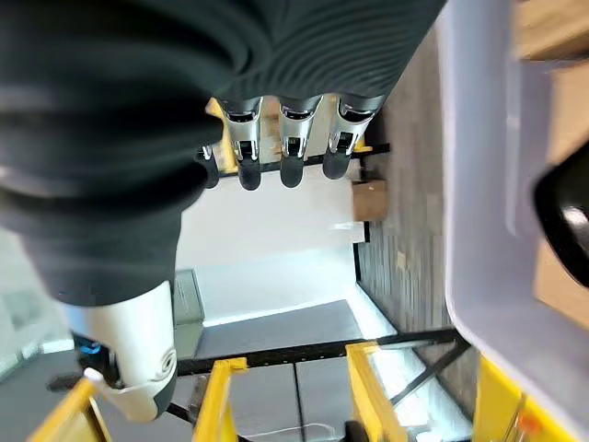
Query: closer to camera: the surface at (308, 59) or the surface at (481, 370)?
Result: The surface at (308, 59)
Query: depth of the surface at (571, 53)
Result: 11.1 in
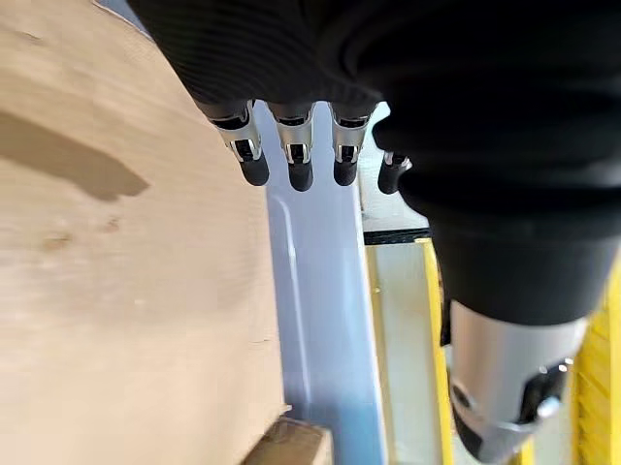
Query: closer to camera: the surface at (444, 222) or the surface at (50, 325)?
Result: The surface at (444, 222)
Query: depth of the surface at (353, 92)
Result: 3.3 in
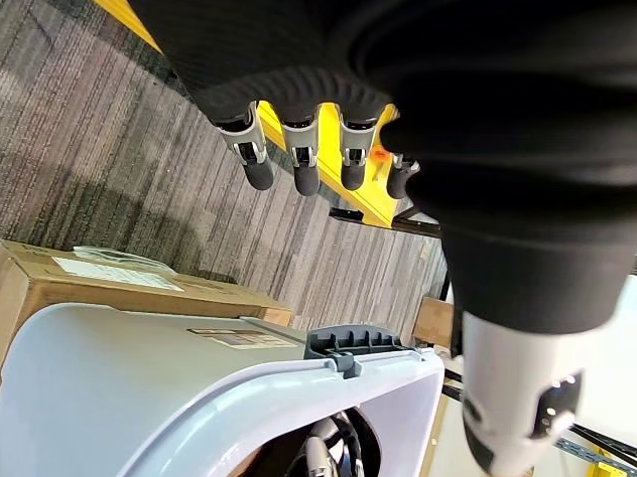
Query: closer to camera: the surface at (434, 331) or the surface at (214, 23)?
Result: The surface at (214, 23)
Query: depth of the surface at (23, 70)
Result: 16.4 in
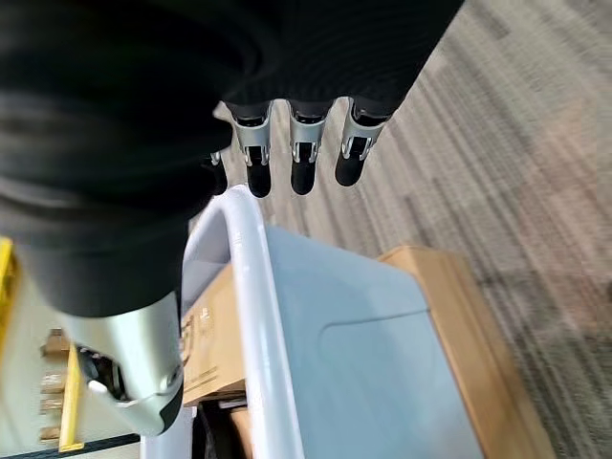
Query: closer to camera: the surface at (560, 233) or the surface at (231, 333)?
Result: The surface at (231, 333)
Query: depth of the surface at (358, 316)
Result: 11.8 in
